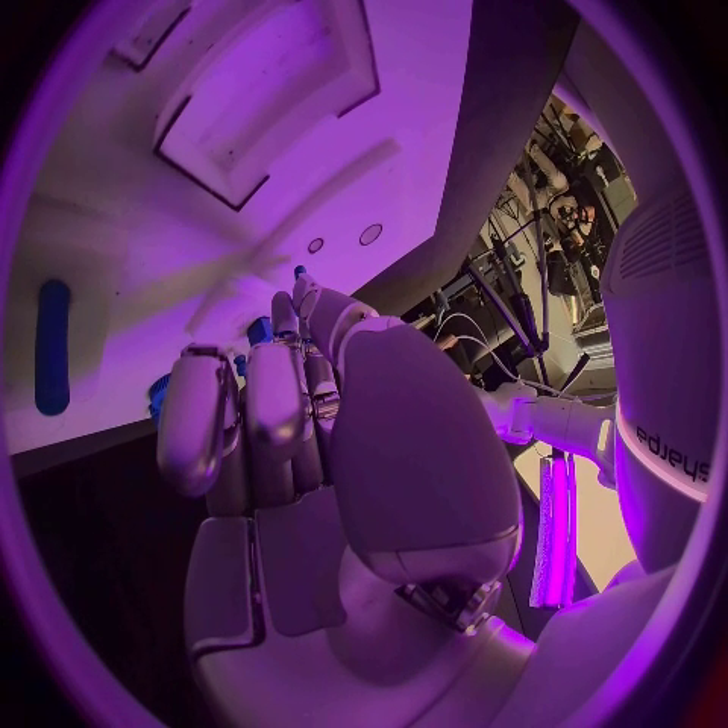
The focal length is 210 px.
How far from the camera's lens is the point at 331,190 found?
0.329 feet

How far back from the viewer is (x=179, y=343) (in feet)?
0.410

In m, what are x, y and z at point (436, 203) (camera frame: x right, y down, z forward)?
(0.080, -0.131, 0.176)

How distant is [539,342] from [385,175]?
29.23 inches

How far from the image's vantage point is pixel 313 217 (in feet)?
0.361

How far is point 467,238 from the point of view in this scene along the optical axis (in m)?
0.332

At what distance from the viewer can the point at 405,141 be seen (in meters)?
0.093

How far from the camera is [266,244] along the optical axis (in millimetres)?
110

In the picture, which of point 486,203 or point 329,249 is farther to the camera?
point 486,203

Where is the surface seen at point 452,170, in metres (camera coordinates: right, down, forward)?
(0.085, -0.140, 0.141)

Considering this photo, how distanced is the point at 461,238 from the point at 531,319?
1.511 feet

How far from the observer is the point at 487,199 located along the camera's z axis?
0.722 feet

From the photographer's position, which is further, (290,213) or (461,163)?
(461,163)

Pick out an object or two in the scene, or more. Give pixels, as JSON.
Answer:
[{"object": "board", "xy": [182, 228]}]

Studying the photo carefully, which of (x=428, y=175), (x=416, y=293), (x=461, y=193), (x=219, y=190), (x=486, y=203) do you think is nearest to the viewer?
(x=219, y=190)

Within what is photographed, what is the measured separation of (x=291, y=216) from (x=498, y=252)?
0.748 metres

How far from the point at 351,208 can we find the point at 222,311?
0.112 m

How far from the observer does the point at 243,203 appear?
6.2 cm
